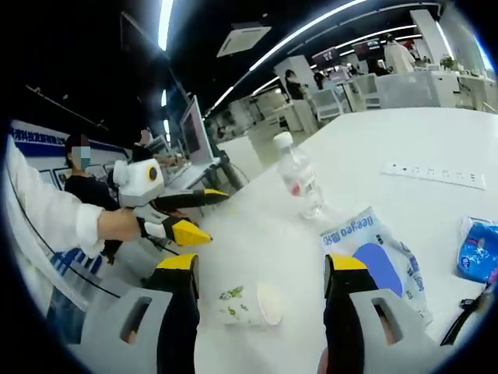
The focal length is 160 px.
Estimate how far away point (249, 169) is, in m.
2.08
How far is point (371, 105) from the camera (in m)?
1.85
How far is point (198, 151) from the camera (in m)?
0.63
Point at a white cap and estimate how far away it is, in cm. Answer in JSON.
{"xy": [284, 140], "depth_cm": 26.3}
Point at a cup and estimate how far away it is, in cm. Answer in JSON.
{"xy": [246, 304], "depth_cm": 21.0}
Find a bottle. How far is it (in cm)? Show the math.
Position in the image: (294, 167)
Endpoints: (284, 182), (311, 167)
Size in the image = sqrt((311 - 284)^2 + (182 - 167)^2) = 31 px
Real size: about 5.4 cm
Distance = focal length * real size / size in the image = 160 * 5.4 / 31 = 27.9 cm
